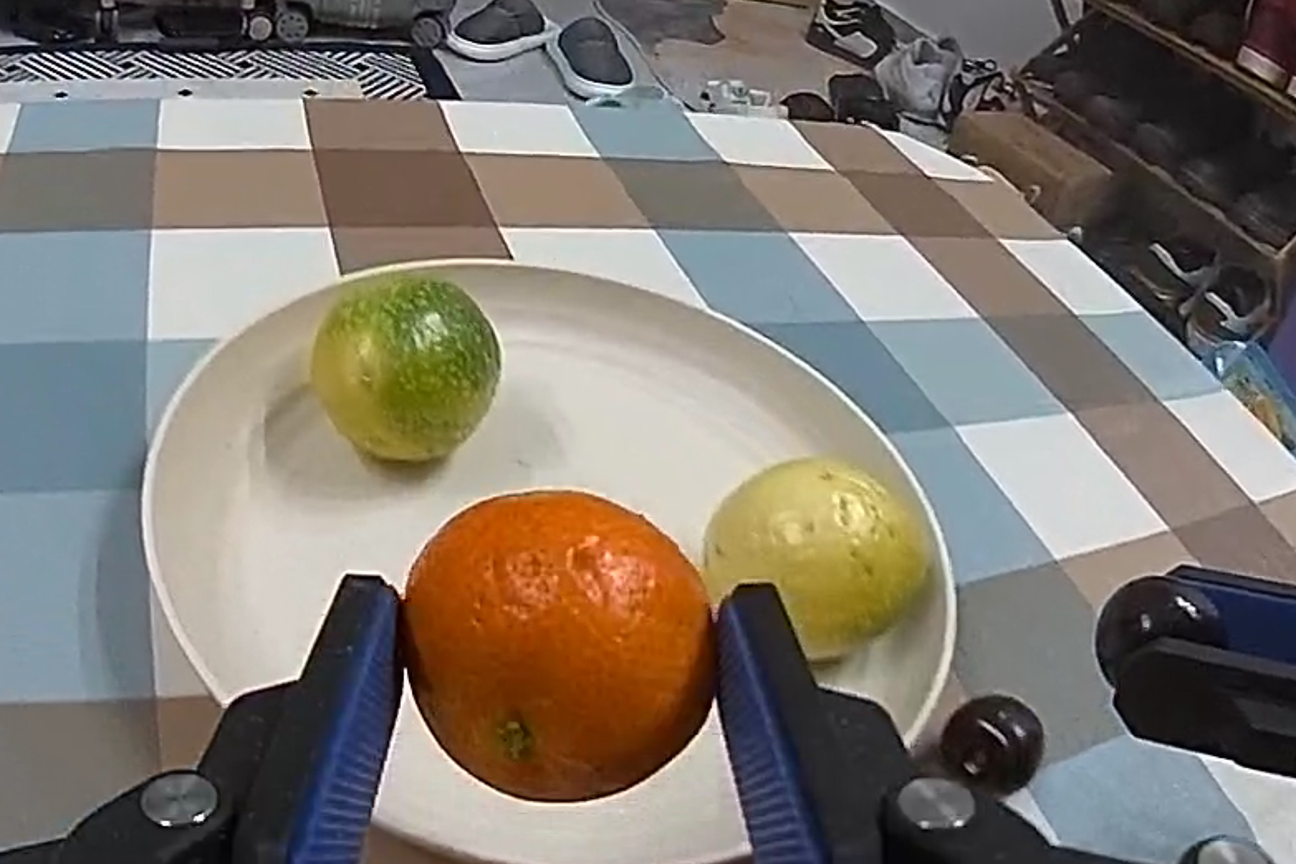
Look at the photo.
Question: Would a stick that only spans the distance from the camera to the green citrus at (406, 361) be long enough to touch the orange at (553, 623) from the camera?
Answer: Yes

Question: Which fits the blank to make this false, closer to or farther from: 'the orange at (553, 623) is ___ the camera than the green citrus'?
Answer: Farther from

